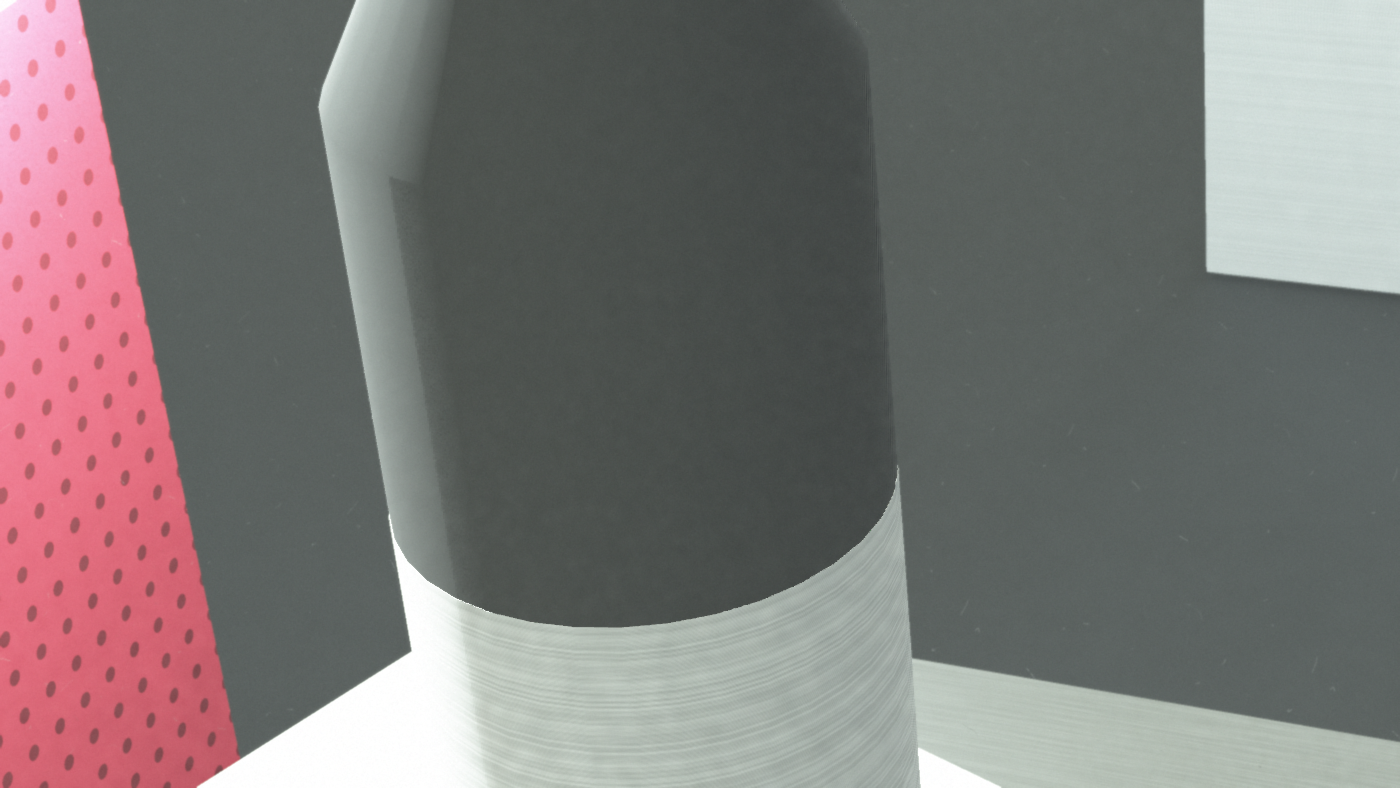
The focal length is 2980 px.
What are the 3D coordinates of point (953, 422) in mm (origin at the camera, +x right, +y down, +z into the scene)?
(271, 31, 3191)

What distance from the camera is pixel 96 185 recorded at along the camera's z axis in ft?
4.914

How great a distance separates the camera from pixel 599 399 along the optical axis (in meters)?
0.456

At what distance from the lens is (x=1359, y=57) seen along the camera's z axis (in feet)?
10.534

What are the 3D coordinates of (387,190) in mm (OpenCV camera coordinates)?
(-47, -31, 452)

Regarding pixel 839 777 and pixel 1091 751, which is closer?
pixel 839 777

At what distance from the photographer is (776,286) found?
0.456 meters

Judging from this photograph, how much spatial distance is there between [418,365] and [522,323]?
2.4cm

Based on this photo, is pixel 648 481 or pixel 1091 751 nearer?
pixel 648 481

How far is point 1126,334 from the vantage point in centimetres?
331.9

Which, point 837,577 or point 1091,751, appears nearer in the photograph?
point 837,577

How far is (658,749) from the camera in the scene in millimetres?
489

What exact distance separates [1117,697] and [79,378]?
21.32 inches

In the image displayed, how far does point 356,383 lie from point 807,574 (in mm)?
2933

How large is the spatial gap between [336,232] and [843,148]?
10.838 feet

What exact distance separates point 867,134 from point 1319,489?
2615 millimetres

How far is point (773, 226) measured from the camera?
45.1cm

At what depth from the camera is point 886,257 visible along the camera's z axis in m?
3.530

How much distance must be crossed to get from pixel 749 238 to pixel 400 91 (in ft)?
0.187

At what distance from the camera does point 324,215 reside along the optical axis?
12.368ft

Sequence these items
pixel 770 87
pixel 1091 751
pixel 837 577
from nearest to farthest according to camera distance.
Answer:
pixel 770 87, pixel 837 577, pixel 1091 751

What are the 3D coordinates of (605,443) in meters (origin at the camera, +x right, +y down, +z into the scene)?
(-0.015, 0.008, 0.460)

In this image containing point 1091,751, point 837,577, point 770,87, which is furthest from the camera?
point 1091,751
